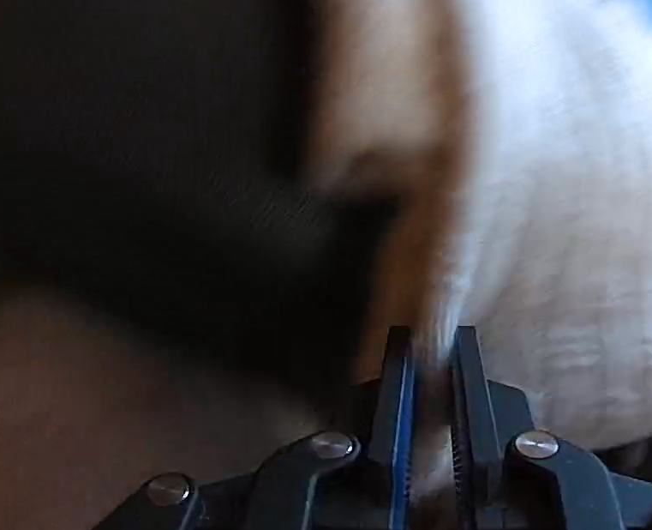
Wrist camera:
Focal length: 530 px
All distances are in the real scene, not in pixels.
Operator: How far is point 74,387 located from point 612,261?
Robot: That's roughly 146 mm.
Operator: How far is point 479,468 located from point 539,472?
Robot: That's roughly 10 mm.
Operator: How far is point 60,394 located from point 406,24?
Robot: That's roughly 139 mm.
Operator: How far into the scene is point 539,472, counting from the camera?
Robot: About 68 mm.
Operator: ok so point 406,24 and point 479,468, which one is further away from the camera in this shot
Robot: Point 406,24 is further.
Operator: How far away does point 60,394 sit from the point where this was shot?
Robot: I'd estimate 123 mm.
